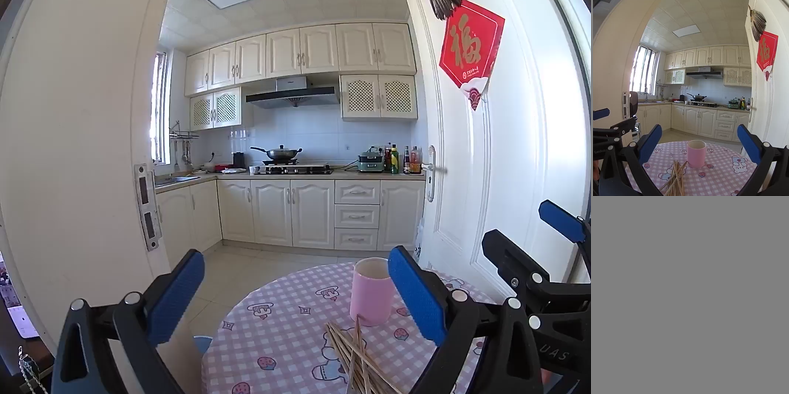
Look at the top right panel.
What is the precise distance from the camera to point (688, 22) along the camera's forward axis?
51.00 inches

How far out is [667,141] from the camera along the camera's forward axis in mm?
1776

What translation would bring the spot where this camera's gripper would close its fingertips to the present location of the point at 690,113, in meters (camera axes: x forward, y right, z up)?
(2.049, -0.031, -0.340)

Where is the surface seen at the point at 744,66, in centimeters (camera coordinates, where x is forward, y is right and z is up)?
(174.3, 117.7, 72.0)

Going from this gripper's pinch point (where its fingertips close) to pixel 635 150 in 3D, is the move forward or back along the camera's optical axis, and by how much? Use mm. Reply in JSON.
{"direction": "back", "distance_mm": 66}

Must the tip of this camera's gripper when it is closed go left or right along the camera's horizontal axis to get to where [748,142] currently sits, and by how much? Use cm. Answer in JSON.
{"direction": "right", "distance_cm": 4.4}

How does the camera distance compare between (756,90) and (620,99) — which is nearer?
(620,99)

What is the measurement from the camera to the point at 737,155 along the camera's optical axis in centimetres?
37.9

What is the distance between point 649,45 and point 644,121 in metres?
2.054

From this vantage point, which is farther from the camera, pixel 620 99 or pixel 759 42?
pixel 759 42

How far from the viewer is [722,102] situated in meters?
2.334

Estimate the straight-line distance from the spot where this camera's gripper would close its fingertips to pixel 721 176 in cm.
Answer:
30.9

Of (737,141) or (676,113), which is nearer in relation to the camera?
(737,141)

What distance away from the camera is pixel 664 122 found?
2188 millimetres

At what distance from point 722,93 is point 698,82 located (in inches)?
29.67

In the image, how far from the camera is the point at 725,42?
184.8cm

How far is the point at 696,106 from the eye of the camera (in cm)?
210.3

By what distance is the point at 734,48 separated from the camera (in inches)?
72.00

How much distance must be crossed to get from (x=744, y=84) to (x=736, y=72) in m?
0.333

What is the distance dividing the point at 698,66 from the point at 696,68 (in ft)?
0.488

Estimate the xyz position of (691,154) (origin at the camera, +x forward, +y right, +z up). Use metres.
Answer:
(0.316, -0.005, -0.219)

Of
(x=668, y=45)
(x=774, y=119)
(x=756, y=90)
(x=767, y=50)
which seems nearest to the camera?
(x=774, y=119)

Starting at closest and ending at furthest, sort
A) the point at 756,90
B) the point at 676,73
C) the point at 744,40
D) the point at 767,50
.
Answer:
the point at 767,50, the point at 756,90, the point at 744,40, the point at 676,73

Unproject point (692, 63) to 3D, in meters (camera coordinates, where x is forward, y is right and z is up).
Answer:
(2.334, 0.023, 0.907)

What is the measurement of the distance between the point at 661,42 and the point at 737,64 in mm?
1977

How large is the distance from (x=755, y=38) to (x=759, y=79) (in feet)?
1.266

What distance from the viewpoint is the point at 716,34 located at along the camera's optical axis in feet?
5.153
